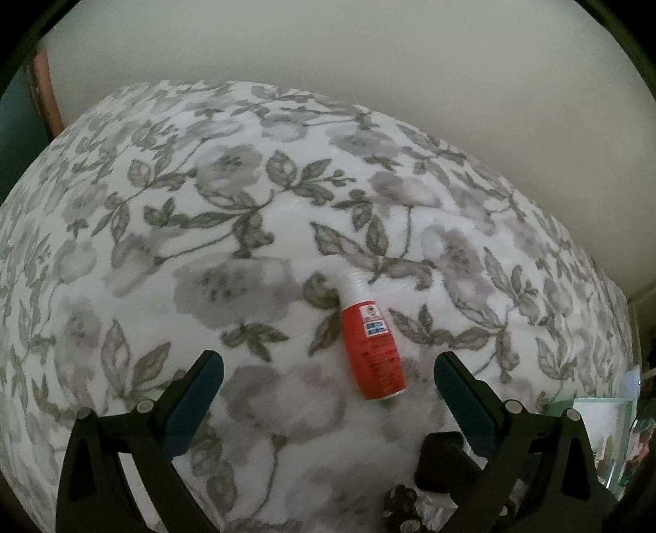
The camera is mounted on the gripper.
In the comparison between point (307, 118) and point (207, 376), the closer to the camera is point (207, 376).
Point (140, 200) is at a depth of 0.166 meters.
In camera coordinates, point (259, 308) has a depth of 0.142 meters.
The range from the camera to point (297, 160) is 0.205 meters.
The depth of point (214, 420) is 0.112 meters.
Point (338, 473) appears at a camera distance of 0.109 meters.
